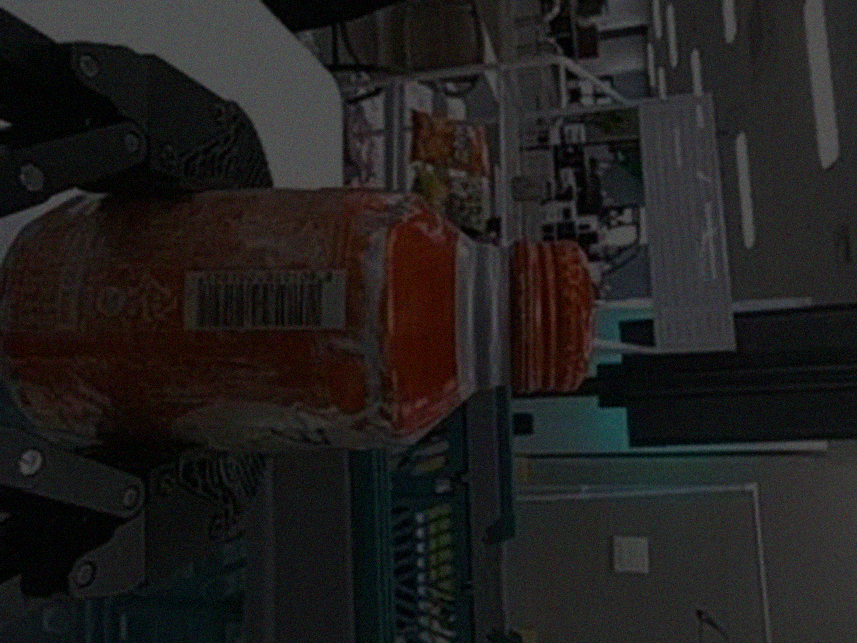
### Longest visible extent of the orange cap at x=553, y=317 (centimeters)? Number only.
3.7

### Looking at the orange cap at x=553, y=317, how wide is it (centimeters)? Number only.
1.9

